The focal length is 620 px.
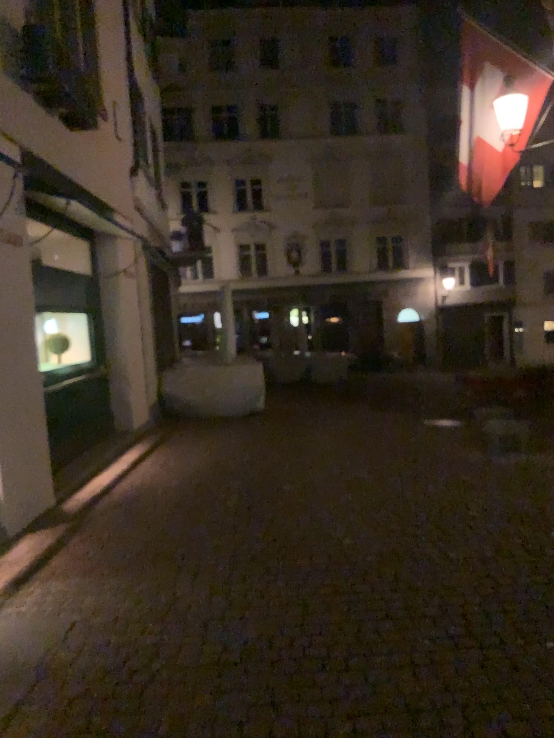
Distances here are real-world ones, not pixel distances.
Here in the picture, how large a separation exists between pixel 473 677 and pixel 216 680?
1.07 m

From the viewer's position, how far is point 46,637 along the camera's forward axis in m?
3.06

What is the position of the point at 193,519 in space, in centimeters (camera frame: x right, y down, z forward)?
(-64, 123, 487)

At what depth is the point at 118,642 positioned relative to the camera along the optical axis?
9.82ft

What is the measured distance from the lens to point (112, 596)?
11.5 feet

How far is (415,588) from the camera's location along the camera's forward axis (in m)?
3.46

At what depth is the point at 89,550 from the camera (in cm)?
420

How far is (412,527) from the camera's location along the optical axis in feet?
14.7

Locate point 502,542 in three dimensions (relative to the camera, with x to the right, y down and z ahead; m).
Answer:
(1.50, 1.20, 4.14)

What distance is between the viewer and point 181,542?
4367mm

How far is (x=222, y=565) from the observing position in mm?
3941

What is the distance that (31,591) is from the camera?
11.8 feet

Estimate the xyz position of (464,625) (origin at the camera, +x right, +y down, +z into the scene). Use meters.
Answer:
(0.91, 1.28, 3.01)

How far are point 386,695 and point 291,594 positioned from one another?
1.04 m
